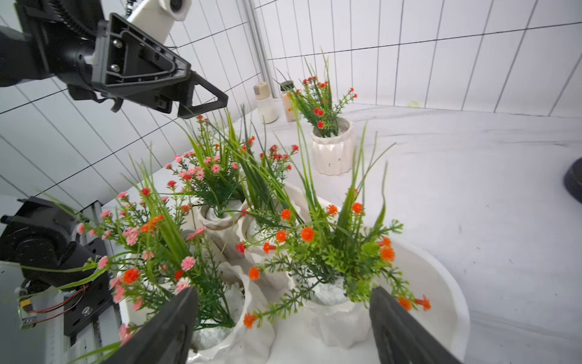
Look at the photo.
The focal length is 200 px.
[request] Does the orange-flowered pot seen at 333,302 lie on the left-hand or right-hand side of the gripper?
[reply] right
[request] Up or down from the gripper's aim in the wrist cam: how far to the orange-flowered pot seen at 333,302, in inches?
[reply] down 3.2
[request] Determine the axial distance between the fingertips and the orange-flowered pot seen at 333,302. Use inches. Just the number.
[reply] 2.1
